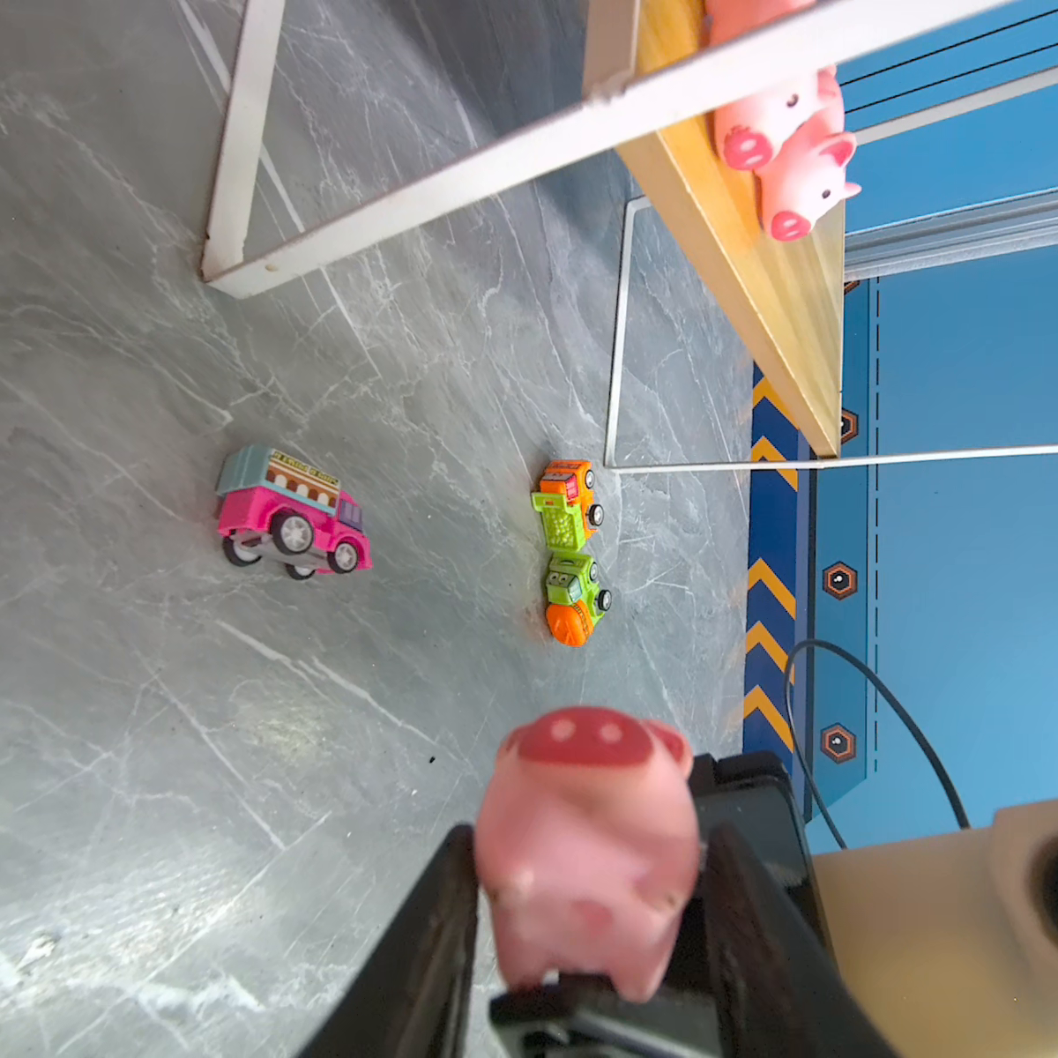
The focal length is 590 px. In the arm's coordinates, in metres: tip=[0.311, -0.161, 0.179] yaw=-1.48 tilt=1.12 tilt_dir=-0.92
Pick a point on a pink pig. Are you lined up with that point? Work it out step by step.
Pink pig: pixel (589, 852)
Spot straight below the gripper: (98, 714)
Gap right in the picture ≈ -0.011 m (measured in the arm's xy plane; from this camera angle, the point appears right of the landing spot)
Gap up in the picture ≈ 0.008 m (measured in the arm's xy plane; from this camera angle, the point appears below the landing spot)
Picture right, in the arm's axes = (cos(yaw), sin(yaw)) = (cos(-1.48), sin(-1.48)) = (0.091, -0.996)
Picture up, in the arm's axes = (-sin(yaw), cos(yaw)) = (0.996, 0.091)
Move = gap right × picture right + gap up × picture up = -0.011 × (0.091, -0.996) + 0.008 × (0.996, 0.091) = (0.007, 0.012) m
Target = tip + move = (0.311, -0.161) + (0.007, 0.012) = (0.318, -0.149) m
Distance to move = √(0.007² + 0.012²) = 0.014 m
Lined up (within 0.02 m)? 0.014 < 0.02, so yes
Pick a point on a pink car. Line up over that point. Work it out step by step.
Pink car: pixel (294, 512)
Spot straight below the gripper: (98, 714)
Gap right in the picture ≈ 0.042 m
Gap up in the picture ≈ 0.056 m
Picture right, in the arm's axes = (cos(yaw), sin(yaw)) = (cos(-1.48), sin(-1.48)) = (0.091, -0.996)
Picture up, in the arm's axes = (-sin(yaw), cos(yaw)) = (0.996, 0.091)
Move = gap right × picture right + gap up × picture up = 0.042 × (0.091, -0.996) + 0.056 × (0.996, 0.091) = (0.060, -0.037) m
Target = tip + move = (0.311, -0.161) + (0.060, -0.037) = (0.371, -0.198) m
Distance to move = √(0.060² + (-0.037)²) = 0.070 m
Lined up to begin with (within 0.02 m)? 0.070 ≥ 0.02, so no
